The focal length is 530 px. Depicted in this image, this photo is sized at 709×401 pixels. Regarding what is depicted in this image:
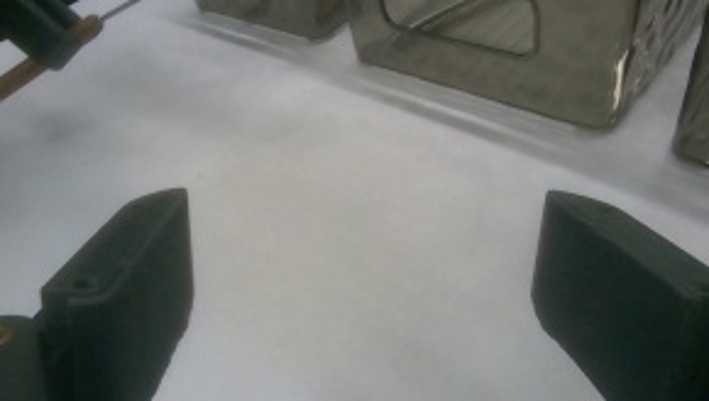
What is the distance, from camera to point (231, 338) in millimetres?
205

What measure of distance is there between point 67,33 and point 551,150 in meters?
0.253

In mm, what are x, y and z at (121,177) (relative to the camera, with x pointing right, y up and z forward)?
(-131, 13, 289)

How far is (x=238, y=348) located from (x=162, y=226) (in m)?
0.132

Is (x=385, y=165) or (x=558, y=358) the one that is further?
(x=385, y=165)

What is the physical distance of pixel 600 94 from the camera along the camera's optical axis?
0.744 feet

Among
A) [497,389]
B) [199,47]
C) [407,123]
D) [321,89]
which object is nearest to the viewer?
[497,389]

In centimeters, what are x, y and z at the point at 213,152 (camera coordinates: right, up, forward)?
(-7.8, 2.6, 28.8)

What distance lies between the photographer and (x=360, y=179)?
0.825 ft

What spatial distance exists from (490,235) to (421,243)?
0.027 m

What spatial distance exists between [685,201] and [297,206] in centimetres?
15.6

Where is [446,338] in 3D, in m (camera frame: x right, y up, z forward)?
(0.032, -0.048, 0.190)

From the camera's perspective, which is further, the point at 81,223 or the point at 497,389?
the point at 81,223

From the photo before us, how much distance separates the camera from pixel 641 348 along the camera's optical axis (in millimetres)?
76

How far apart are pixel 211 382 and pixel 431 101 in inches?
6.84

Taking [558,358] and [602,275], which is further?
[558,358]

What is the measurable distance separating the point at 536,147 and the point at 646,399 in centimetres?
17.9

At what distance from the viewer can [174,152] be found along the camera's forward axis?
295 mm

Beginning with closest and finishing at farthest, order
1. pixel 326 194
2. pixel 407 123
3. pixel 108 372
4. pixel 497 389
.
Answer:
pixel 108 372
pixel 497 389
pixel 326 194
pixel 407 123

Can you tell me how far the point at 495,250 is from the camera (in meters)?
0.210

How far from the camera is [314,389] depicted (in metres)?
0.185

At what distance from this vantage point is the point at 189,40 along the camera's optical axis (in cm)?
38.7

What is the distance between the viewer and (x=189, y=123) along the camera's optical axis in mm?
312
